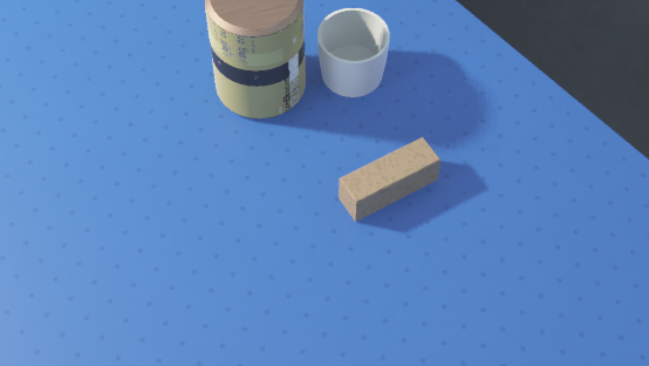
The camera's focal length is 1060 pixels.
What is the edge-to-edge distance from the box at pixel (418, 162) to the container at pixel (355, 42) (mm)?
about 72 mm
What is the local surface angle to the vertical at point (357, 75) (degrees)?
about 3 deg
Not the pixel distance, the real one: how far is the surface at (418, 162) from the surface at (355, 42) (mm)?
about 143 mm
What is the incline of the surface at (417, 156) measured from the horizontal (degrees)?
about 0 deg
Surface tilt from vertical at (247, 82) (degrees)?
about 0 deg
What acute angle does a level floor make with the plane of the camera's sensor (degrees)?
about 33 deg
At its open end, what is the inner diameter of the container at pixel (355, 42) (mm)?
about 53 mm
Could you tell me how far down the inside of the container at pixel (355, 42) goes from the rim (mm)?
about 41 mm
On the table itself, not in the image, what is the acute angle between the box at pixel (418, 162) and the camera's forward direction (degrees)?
about 59 deg
